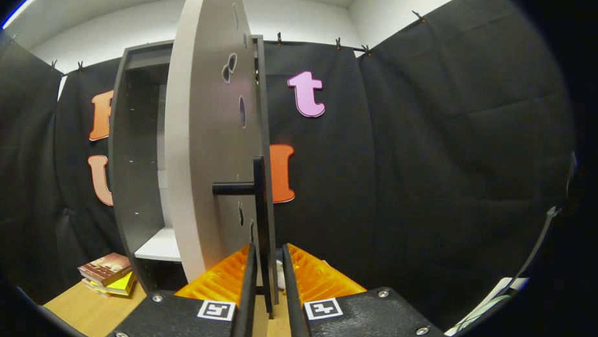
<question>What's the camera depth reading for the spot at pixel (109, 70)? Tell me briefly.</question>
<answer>The z-distance from the camera to the spot at pixel (109, 70) is 700 millimeters.</answer>
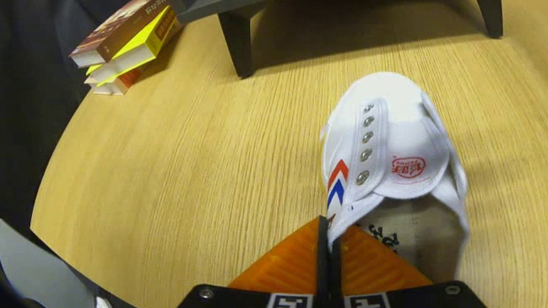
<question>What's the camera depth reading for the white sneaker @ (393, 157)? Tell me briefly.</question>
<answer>The z-distance from the camera to the white sneaker @ (393, 157) is 128 millimeters.</answer>
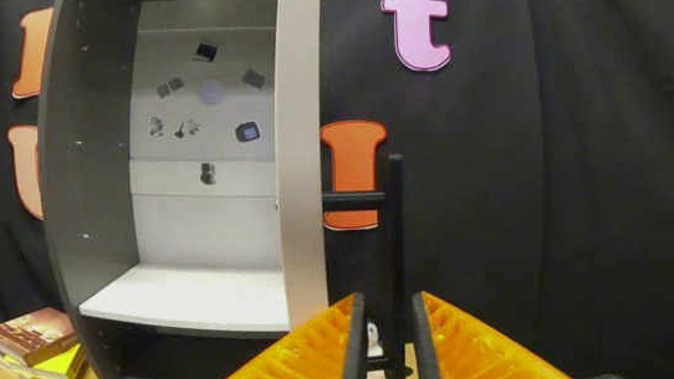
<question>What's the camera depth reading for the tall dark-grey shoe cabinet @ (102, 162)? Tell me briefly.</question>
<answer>The z-distance from the camera to the tall dark-grey shoe cabinet @ (102, 162) is 609 millimeters.</answer>
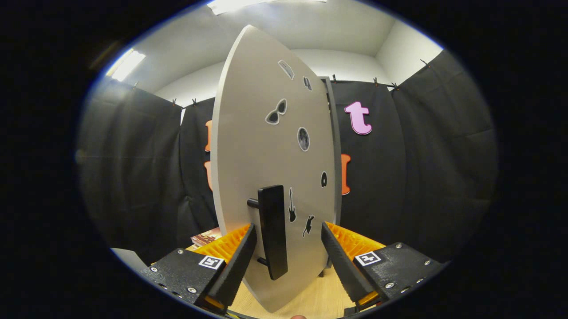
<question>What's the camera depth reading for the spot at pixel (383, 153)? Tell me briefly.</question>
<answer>The z-distance from the camera to the spot at pixel (383, 153) is 885 millimeters.</answer>
